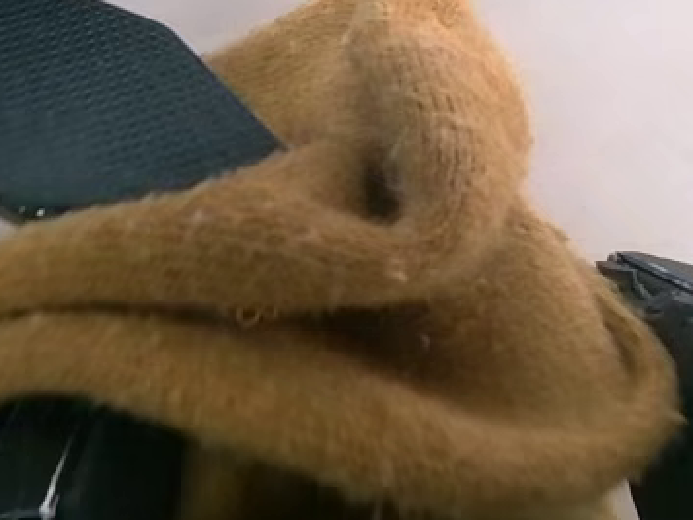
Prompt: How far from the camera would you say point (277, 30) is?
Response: 11.6cm

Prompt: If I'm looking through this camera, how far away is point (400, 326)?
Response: 6.7cm

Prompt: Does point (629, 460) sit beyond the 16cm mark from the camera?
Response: no

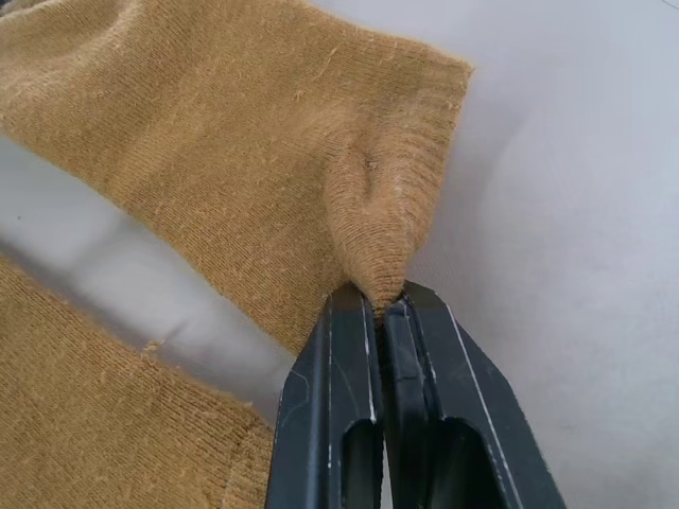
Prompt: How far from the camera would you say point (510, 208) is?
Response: 10.9cm

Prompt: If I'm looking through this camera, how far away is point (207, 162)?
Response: 11.2cm

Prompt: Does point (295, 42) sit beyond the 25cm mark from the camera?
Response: no

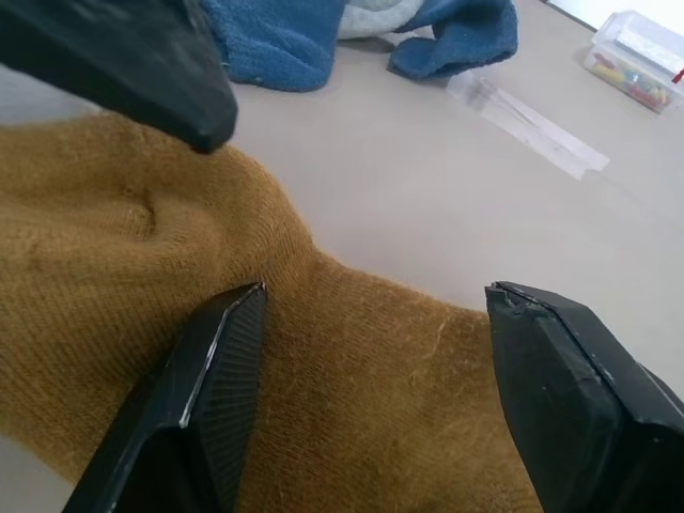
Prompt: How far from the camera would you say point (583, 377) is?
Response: 6.1cm

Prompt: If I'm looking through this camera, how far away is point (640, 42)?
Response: 42.0cm

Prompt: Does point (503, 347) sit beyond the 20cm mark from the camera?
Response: no

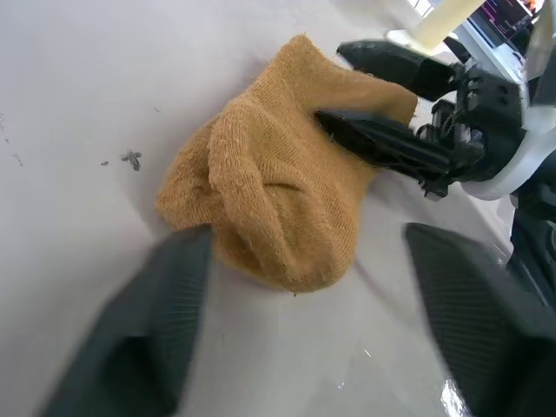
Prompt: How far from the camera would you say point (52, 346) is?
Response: 9.2cm

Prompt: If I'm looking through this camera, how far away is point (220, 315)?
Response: 11.9cm

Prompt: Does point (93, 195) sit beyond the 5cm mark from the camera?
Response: yes

